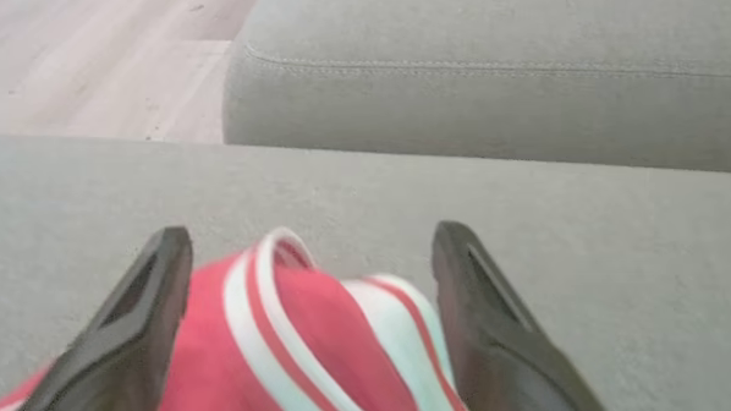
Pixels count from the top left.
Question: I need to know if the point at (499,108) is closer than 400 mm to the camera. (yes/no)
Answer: No

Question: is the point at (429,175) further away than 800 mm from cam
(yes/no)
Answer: No

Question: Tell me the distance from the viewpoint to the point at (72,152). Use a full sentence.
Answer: The distance from the camera to the point at (72,152) is 399 mm.

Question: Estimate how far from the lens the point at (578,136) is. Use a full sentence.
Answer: The point at (578,136) is at a depth of 490 mm.

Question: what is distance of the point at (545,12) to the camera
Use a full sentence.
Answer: The photo places the point at (545,12) at a depth of 504 mm.

